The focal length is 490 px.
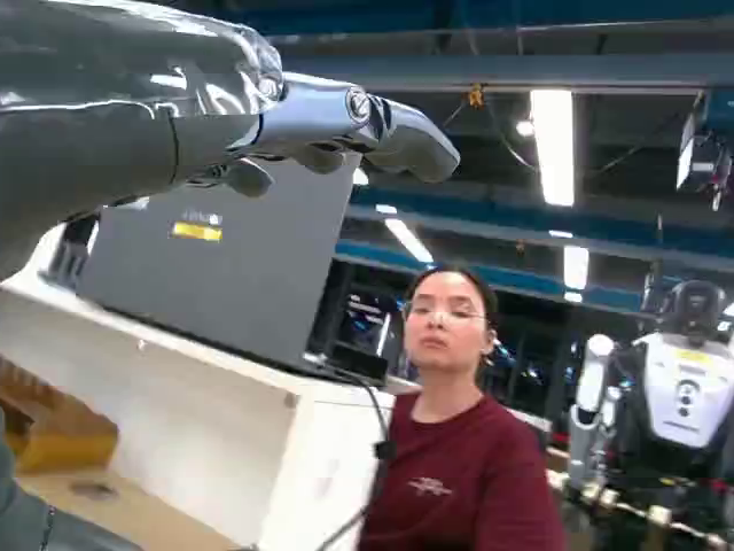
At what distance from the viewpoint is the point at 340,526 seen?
54.5 cm

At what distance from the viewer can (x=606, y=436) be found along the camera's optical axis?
1732 millimetres

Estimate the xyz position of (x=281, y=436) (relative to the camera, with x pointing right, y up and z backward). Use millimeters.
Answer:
(-114, -213, -642)

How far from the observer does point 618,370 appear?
1756 millimetres

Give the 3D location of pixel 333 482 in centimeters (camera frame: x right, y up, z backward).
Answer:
(-3.7, -21.9, -51.6)

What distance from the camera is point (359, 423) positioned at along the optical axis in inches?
21.60

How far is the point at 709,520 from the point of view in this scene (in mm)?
1544

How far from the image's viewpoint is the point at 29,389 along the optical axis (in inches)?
30.07

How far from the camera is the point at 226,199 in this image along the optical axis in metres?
0.566

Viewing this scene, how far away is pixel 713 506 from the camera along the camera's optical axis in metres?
1.544

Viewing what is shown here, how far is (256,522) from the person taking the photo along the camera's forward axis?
0.630m
